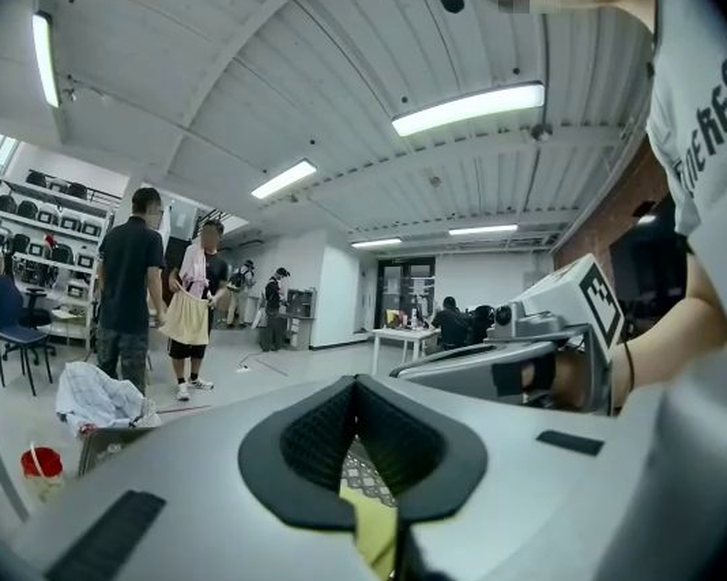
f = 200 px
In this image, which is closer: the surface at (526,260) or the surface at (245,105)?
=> The surface at (245,105)
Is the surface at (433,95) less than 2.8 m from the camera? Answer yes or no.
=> Yes
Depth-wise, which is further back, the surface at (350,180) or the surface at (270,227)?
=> The surface at (270,227)
